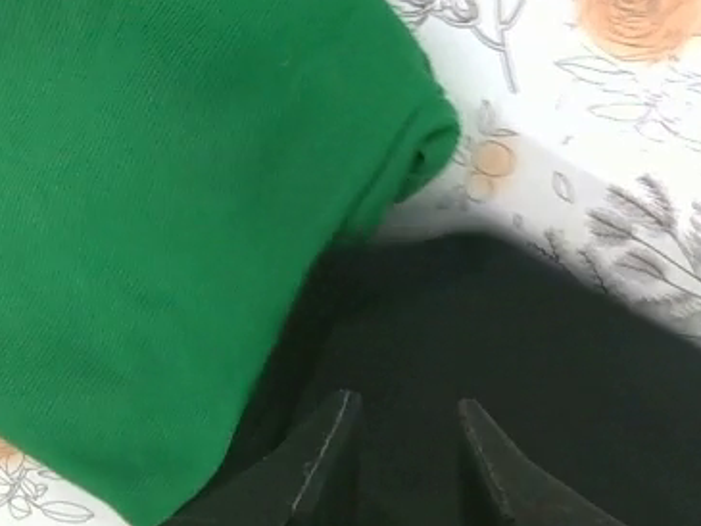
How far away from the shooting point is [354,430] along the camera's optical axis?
0.138 m

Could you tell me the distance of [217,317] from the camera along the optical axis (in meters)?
0.246

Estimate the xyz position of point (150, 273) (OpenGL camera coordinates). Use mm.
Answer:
(-63, -4, -247)

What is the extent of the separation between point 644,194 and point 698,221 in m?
0.019

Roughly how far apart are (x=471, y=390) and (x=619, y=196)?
0.255 feet

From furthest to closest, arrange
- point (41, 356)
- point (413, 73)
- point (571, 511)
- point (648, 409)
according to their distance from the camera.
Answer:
point (41, 356)
point (648, 409)
point (413, 73)
point (571, 511)

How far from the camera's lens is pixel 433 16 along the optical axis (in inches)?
9.31

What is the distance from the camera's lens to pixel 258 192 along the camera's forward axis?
23.3 cm

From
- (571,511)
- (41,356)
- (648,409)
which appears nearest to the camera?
(571,511)

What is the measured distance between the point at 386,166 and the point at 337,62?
34 millimetres

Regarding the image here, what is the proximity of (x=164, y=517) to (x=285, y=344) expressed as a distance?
0.072 meters

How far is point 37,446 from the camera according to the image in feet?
0.825

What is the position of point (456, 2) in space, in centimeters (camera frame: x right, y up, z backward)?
(3.3, 7.9, -23.5)

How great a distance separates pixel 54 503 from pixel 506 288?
0.619 feet

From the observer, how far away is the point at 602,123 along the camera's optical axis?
0.234m

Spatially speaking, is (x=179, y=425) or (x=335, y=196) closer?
(x=335, y=196)

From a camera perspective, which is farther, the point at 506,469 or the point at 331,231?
the point at 331,231

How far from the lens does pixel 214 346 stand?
0.811 ft

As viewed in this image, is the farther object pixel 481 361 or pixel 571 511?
pixel 481 361

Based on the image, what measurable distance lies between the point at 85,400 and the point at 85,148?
81 millimetres

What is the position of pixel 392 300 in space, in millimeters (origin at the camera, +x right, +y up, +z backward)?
(14, -12, -238)

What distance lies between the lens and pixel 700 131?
0.230 m

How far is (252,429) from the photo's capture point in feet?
0.812
